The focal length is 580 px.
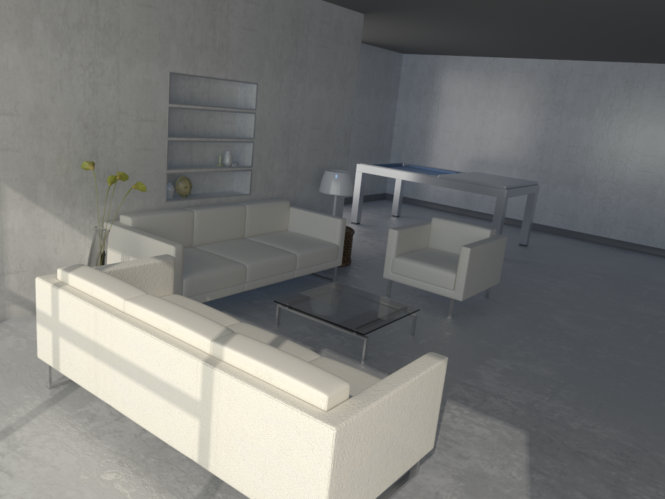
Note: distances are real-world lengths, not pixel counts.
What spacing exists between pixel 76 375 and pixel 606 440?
271 cm

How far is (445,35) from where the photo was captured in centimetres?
697

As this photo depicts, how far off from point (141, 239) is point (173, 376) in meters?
1.81

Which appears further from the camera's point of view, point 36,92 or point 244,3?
point 244,3

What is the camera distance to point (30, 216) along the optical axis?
3722 mm

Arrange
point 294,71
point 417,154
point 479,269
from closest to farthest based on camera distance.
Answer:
point 479,269, point 294,71, point 417,154

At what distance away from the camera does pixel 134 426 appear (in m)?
2.73

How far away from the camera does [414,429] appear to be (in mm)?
2304

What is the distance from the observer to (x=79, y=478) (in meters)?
2.33

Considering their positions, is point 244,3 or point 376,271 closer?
point 244,3

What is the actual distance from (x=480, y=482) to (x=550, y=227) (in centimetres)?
678

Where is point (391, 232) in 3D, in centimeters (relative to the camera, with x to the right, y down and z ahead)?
(50, -14, 487)

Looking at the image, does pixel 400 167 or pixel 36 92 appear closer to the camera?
pixel 36 92

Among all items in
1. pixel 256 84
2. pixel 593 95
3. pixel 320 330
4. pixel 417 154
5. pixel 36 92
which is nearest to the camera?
pixel 36 92

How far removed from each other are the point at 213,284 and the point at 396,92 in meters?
6.84

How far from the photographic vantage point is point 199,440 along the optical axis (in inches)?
87.5

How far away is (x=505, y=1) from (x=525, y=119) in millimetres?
4310

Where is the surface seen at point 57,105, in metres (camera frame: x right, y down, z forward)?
(-1.77, -0.92, 3.70)

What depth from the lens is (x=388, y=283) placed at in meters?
4.97

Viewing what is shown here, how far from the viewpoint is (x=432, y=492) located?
2.47 m

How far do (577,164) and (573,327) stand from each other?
435cm

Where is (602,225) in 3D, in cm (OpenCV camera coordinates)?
(386, -35, 823)

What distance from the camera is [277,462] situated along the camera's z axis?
1970mm
